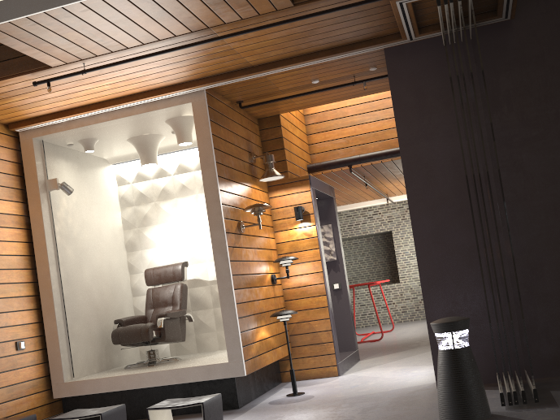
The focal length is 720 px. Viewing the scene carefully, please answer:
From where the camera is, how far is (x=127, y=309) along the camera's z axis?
334 inches

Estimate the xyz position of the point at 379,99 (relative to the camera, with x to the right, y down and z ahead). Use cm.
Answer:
(131, -144, 954)

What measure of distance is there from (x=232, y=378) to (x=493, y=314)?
8.16ft

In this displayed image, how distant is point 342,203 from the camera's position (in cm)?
1357

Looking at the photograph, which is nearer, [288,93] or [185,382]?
[185,382]

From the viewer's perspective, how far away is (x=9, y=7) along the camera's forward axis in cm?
484

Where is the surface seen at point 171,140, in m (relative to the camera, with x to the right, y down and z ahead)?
(-1.23, -0.79, 8.22)

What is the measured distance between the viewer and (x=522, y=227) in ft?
20.0

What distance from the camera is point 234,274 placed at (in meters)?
6.72

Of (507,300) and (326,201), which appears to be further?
(326,201)

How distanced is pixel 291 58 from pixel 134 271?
3602mm

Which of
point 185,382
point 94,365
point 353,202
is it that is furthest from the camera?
point 353,202

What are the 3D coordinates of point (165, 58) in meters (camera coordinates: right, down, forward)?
(-0.94, -1.24, 5.98)

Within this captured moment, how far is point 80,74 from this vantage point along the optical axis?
230 inches

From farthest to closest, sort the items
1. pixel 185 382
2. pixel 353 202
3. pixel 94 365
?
pixel 353 202
pixel 94 365
pixel 185 382

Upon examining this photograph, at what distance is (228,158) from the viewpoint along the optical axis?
717 cm

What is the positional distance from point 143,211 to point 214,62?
2.98 metres

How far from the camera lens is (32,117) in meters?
7.07

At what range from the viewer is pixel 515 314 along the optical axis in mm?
6065

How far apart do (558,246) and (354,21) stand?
99.0 inches

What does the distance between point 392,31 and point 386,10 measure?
0.51 m

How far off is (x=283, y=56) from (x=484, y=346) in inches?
120

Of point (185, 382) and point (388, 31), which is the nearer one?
point (388, 31)
